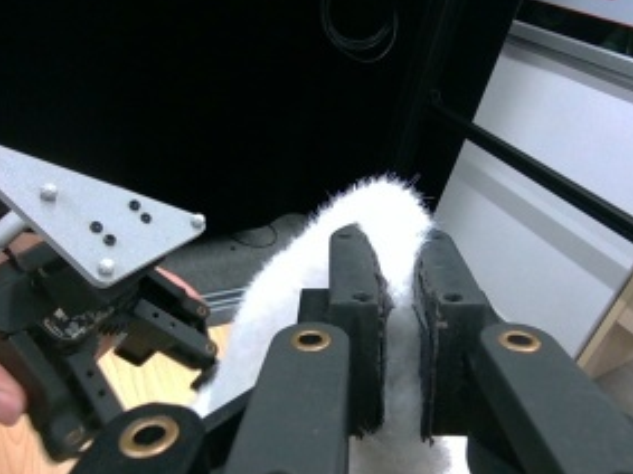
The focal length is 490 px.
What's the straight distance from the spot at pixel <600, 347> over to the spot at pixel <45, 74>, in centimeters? 169.0
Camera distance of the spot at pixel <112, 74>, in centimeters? 129.3
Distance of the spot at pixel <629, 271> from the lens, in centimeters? 126.7
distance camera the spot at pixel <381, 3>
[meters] 1.527
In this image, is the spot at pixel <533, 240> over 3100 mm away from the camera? No
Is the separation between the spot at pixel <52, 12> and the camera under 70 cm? No
